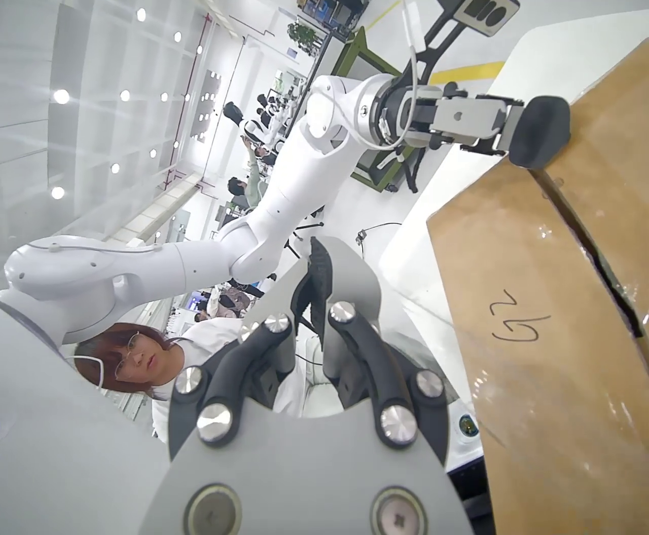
1. Estimate how far from the lens point (400, 50) is.
~2278 millimetres
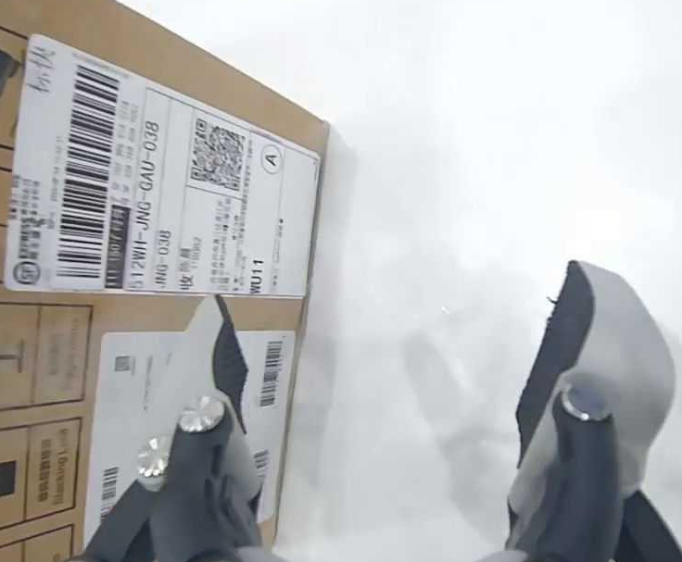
2. Estimate how far from the lens point (646, 165) is.
~144 millimetres
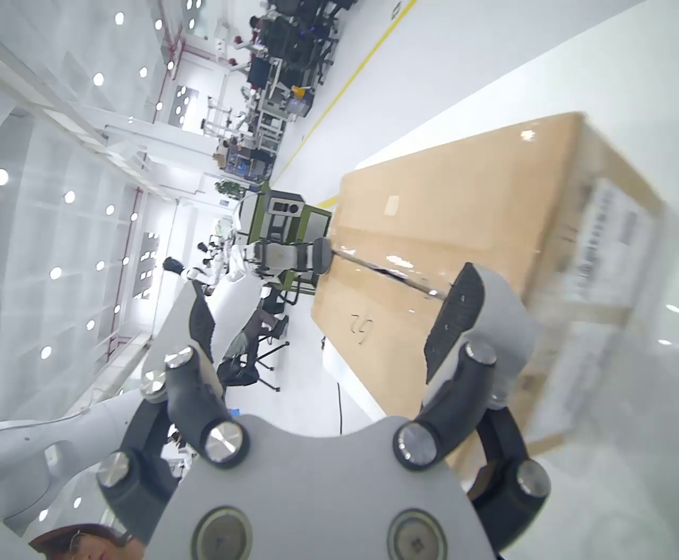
3. Estimate how far from the lens point (295, 393) is.
~2353 millimetres
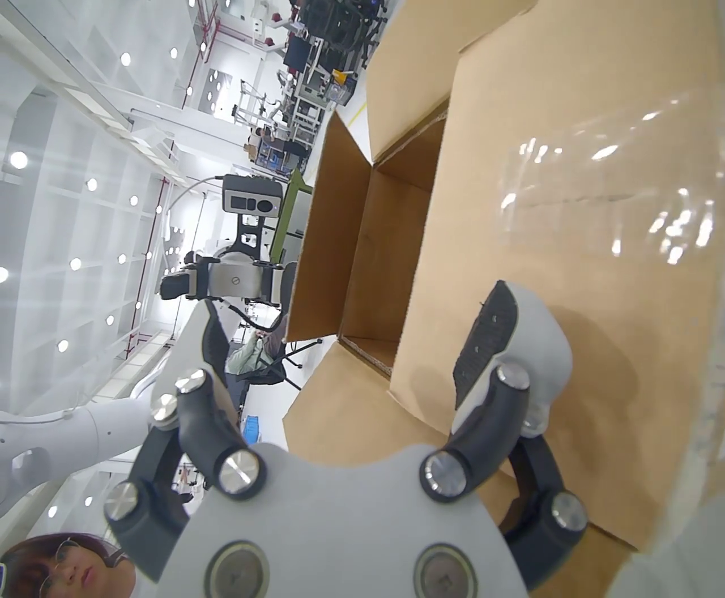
4. Estimate how far from the lens point (176, 16) is.
~5170 millimetres
